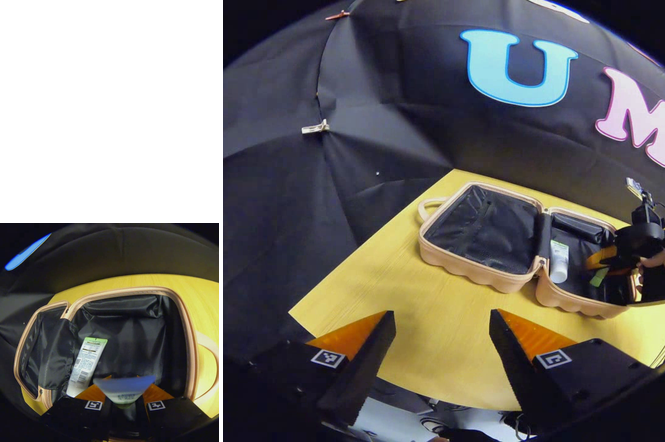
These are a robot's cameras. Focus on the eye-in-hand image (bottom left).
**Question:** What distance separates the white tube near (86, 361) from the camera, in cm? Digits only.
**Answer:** 17.5

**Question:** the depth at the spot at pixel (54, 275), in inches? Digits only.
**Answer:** 11.2

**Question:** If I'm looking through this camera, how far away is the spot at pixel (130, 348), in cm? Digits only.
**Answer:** 17.2

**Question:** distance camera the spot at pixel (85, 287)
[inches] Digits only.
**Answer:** 14.3

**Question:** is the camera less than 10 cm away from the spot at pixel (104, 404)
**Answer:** Yes.

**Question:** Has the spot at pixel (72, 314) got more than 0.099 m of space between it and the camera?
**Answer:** Yes.

